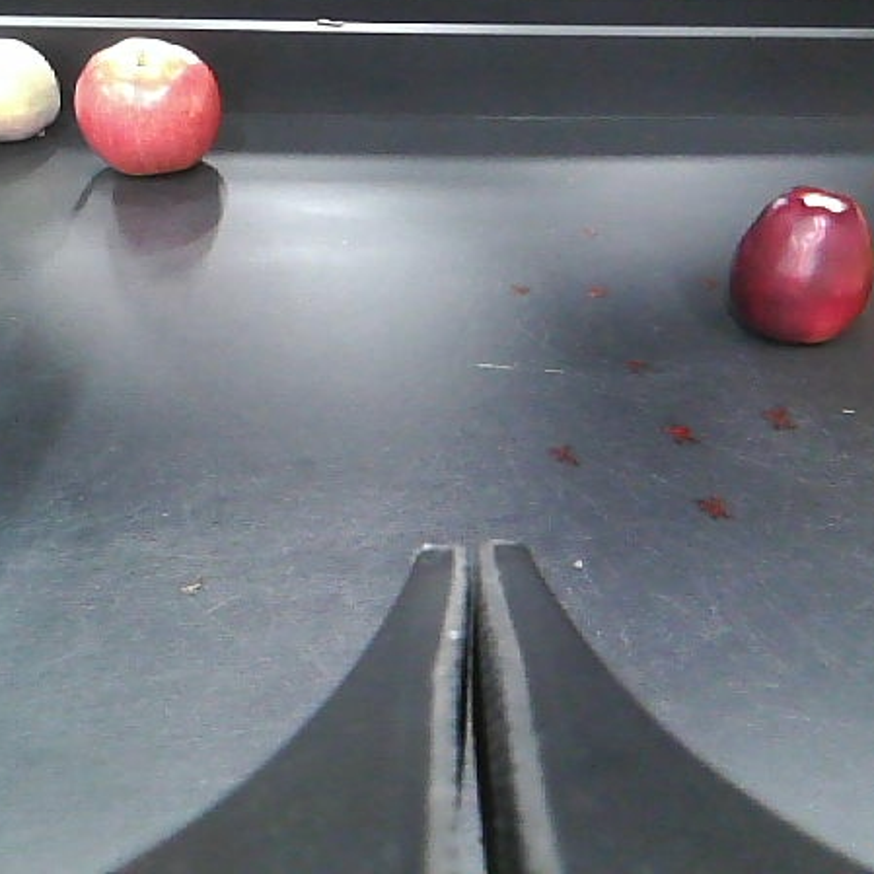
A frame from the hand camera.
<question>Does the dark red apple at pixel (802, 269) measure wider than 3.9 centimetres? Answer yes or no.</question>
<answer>Yes.</answer>
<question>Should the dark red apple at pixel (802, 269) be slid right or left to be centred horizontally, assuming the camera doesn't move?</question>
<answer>left</answer>
